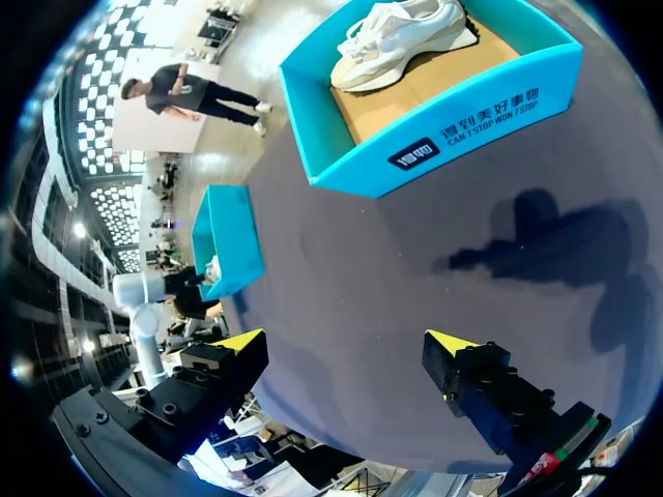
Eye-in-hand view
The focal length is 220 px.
- Give an estimate of the distance between the surface at (487, 162) and the surface at (472, 130).
- roughly 2.4 inches
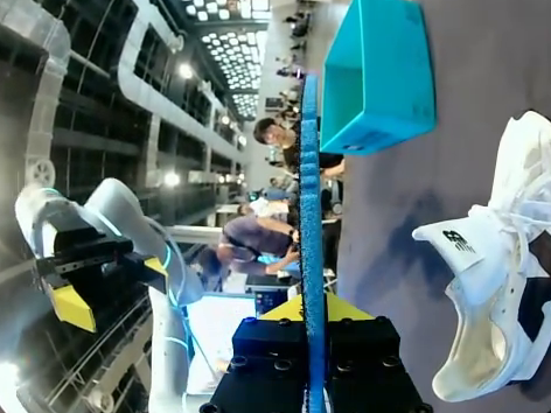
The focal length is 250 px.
- Give an estimate of the distance between the surface at (348, 295) and the surface at (125, 90).
- roughly 234.7 inches
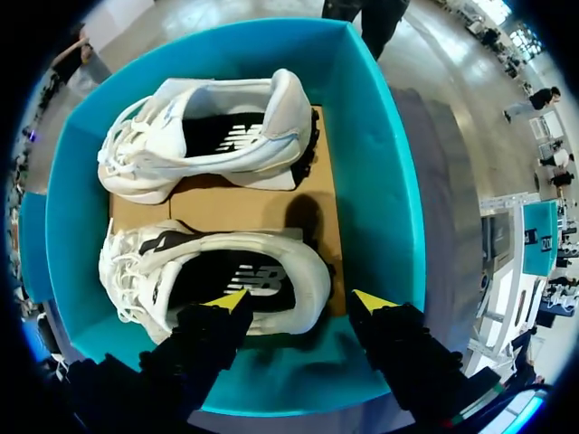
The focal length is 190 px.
- Give an estimate of the distance between the surface at (274, 366) and the surface at (300, 352).
- roughly 1.2 inches
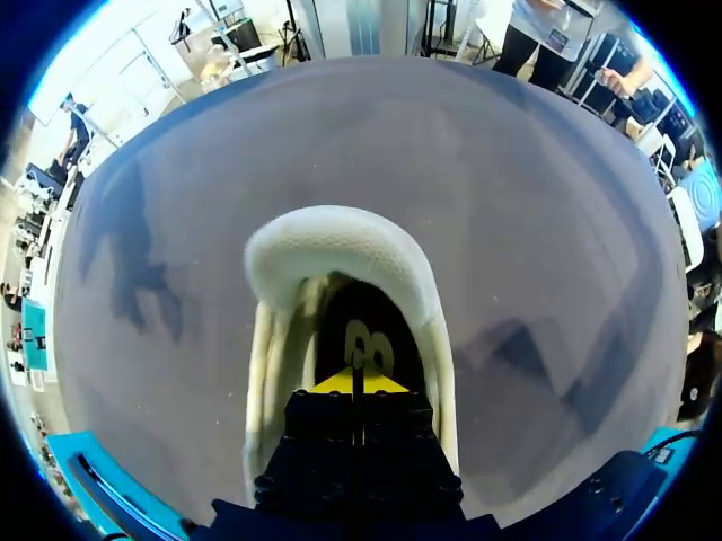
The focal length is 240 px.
- Give an estimate of the distance between the surface at (408, 396) and the surface at (432, 211).
- roughly 5.5 inches
